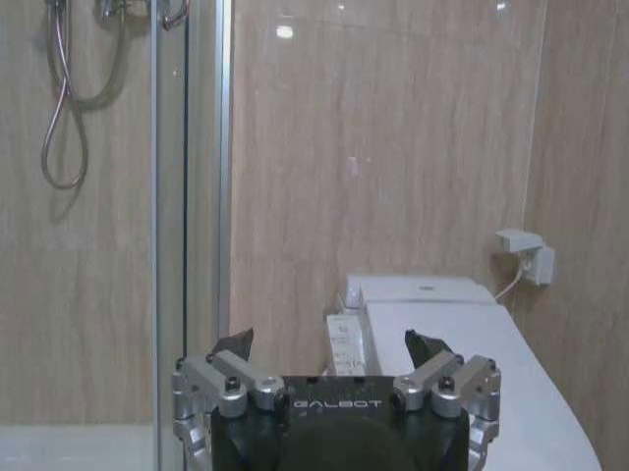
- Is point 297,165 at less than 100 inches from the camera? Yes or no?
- Yes
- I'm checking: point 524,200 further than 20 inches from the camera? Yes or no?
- Yes
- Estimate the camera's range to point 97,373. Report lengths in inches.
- Its depth is about 40.0 inches.
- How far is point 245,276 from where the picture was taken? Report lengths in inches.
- That's 42.1 inches.
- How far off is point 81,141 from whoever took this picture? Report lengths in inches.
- 38.4 inches or so.
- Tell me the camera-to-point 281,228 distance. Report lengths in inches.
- Approximately 42.2 inches.
